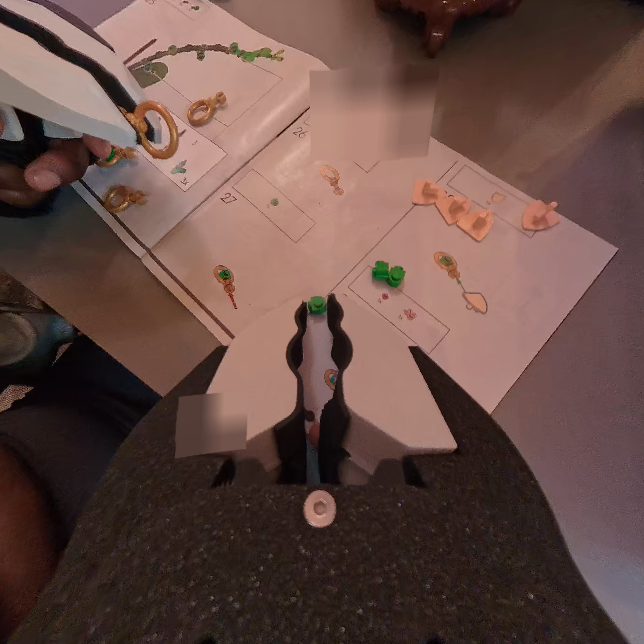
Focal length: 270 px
Prompt: Compute the depth of the spot at <505, 119> in camera coordinates.
[A] 44 mm
[B] 166 mm
[C] 107 mm
[D] 69 mm
Response: [B] 166 mm

Prompt: Please tell me the depth of the spot at <507, 448> as seen from the camera.
[A] 32 mm
[B] 63 mm
[C] 45 mm
Response: [B] 63 mm

Prompt: Who's closer to the camera, the spot at <6, 195> or the spot at <41, 424>?
[A] the spot at <41, 424>
[B] the spot at <6, 195>
Response: [B] the spot at <6, 195>

Prompt: Depth to the spot at <269, 122>, please.
[A] 123 mm
[B] 179 mm
[C] 383 mm
[D] 262 mm
Response: [B] 179 mm

